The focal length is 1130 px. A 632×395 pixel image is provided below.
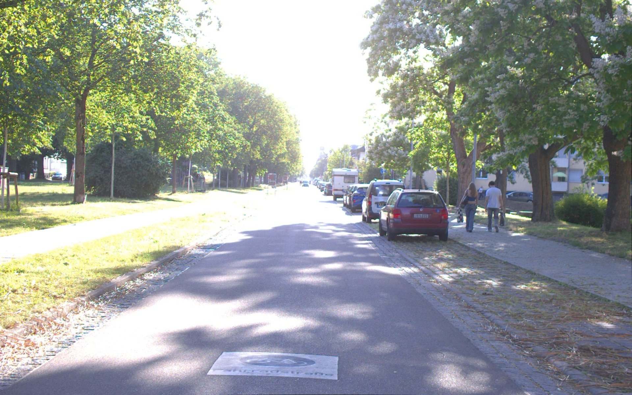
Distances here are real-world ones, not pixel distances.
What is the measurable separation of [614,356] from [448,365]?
6.13 feet

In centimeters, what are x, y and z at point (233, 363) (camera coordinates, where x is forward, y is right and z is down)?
(921, -66, 138)

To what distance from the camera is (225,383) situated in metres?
8.23

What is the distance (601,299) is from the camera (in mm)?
16213

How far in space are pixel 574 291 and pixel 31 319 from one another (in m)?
9.43

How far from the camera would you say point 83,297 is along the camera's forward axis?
1329cm

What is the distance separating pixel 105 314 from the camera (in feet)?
41.8

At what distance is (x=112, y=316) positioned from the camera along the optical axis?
1260 centimetres

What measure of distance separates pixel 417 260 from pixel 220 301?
1137 centimetres

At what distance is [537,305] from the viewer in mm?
15154

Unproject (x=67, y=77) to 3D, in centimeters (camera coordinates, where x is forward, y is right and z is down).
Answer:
(3855, -841, -394)

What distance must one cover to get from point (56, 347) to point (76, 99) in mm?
29653

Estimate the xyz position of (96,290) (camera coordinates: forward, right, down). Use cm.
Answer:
(1422, -274, 122)

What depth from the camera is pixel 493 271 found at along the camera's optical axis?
21310 mm

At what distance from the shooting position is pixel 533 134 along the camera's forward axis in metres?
35.1

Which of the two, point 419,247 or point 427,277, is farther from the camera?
point 419,247

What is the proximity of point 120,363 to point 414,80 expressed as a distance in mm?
51405

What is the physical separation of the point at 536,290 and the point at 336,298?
3.88 m

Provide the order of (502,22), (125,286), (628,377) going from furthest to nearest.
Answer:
(502,22) > (125,286) > (628,377)

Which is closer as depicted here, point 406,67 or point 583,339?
point 583,339

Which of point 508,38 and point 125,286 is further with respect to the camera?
point 508,38

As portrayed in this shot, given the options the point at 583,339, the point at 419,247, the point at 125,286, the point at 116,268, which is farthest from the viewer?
the point at 419,247

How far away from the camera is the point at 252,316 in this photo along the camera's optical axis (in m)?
12.7
